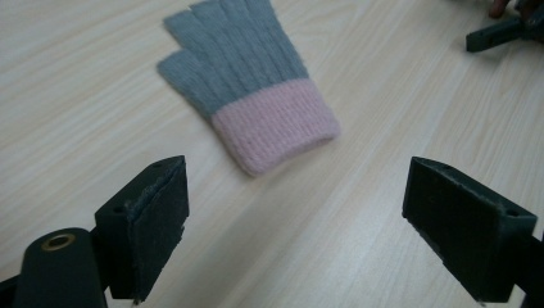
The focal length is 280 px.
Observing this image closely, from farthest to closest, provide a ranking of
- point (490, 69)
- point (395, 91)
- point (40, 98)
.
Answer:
point (490, 69) → point (395, 91) → point (40, 98)

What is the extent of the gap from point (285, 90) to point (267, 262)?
0.118m

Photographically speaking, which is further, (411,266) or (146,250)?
(411,266)

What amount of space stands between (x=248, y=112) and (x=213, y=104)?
2.5cm

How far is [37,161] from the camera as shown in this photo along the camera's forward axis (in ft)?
0.545

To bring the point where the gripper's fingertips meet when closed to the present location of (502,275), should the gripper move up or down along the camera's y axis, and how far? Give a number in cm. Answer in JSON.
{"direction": "down", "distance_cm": 2.0}

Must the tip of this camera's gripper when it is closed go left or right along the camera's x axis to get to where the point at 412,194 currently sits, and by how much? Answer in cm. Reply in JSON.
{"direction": "right", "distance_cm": 3.5}

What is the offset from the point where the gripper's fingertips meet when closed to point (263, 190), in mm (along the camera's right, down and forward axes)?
(-15, 17, 72)

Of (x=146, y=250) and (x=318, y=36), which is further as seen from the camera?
(x=318, y=36)

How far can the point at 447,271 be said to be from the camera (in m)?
0.186

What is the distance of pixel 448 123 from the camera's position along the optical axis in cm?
24.3

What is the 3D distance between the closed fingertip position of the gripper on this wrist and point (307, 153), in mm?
92

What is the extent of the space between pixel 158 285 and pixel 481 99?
0.313m

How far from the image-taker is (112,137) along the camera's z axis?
0.593 ft

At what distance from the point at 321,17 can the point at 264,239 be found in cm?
21.8

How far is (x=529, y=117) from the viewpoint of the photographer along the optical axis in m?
0.267

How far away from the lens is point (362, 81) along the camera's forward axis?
0.805ft

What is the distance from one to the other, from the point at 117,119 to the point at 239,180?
0.301 feet

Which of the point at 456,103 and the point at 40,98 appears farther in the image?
the point at 456,103

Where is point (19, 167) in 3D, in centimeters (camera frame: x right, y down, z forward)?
(-14.9, 0.8, 16.3)

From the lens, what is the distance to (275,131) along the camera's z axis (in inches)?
7.14

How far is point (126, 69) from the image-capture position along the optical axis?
20.4 centimetres

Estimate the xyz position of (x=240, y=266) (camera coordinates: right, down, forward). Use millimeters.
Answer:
(-19, 66, 163)

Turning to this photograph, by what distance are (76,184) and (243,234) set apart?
104 mm

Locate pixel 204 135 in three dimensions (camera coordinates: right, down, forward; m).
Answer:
(-0.047, -0.013, 0.194)

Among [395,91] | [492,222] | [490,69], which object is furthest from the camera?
[490,69]

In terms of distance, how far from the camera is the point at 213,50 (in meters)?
0.217
